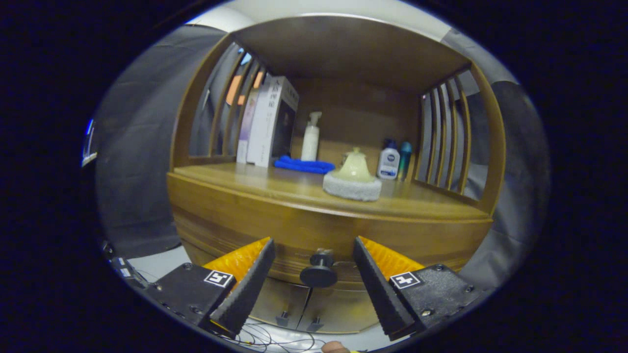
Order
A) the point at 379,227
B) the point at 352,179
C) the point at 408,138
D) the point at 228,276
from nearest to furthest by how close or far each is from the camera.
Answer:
1. the point at 228,276
2. the point at 379,227
3. the point at 352,179
4. the point at 408,138

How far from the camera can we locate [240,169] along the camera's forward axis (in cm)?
27.8

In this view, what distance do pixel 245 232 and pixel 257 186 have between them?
6.7 centimetres

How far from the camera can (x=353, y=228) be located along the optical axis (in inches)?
6.14

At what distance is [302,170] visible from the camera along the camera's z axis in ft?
1.187

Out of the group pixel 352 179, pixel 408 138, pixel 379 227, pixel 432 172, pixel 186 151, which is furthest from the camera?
pixel 408 138

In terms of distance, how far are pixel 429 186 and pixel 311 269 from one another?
15.76 inches

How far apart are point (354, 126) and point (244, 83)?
369 millimetres

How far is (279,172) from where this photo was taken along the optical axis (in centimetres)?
30.3

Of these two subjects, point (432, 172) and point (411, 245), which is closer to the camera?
point (411, 245)

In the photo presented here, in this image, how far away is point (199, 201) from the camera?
174mm

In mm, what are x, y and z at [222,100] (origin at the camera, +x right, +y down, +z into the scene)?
(-213, -212, 266)

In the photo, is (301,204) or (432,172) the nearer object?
(301,204)

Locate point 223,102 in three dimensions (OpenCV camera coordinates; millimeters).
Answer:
(-212, -209, 271)

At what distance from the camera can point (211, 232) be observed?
18.1 cm

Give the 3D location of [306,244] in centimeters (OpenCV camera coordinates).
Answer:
(-1.3, 7.8, 16.5)

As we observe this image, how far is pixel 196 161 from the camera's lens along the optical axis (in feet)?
0.803

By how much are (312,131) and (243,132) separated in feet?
0.651

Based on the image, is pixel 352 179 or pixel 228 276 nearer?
pixel 228 276

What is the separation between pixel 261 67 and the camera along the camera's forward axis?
1.115 feet

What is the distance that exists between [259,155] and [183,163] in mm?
185

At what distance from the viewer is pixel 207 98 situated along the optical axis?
0.740 meters

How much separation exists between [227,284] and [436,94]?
23.90 inches
